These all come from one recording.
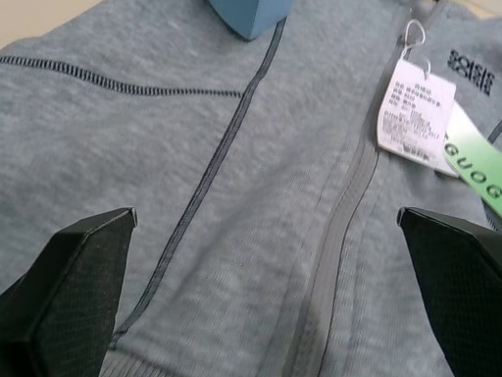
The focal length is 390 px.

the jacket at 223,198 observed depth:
155 mm
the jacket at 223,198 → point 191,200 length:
13 mm
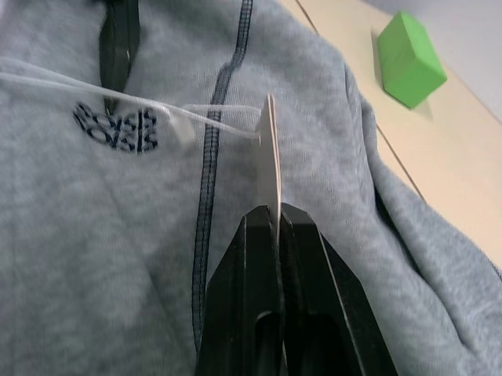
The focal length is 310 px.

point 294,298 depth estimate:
63 mm
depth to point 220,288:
65 mm
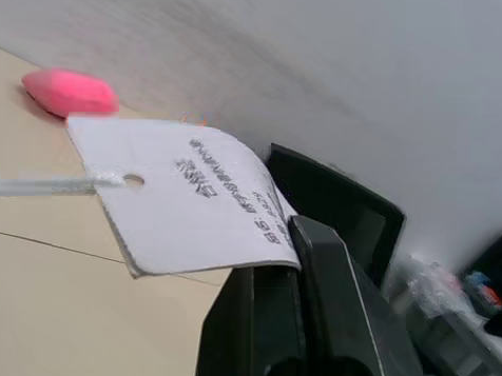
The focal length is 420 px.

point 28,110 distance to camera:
501 mm
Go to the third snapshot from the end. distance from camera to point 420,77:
253 mm
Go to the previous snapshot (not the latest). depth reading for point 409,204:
167 mm
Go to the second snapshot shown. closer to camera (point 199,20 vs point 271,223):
point 271,223
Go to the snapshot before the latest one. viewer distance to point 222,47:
170 mm
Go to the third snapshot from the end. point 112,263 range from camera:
84 mm
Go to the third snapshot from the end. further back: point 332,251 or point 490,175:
point 490,175
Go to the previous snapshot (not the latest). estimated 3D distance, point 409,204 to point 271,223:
115 mm
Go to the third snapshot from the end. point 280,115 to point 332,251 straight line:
82 mm
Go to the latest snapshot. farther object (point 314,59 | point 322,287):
point 314,59
